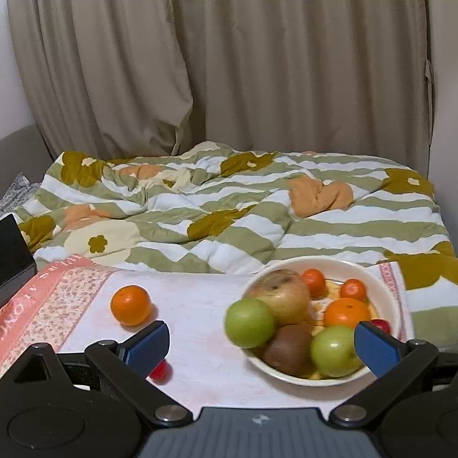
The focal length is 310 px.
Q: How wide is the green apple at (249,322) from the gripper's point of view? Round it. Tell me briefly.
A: Looks like 0.05 meters.
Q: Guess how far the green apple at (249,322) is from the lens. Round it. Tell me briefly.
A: It's 0.30 meters away.
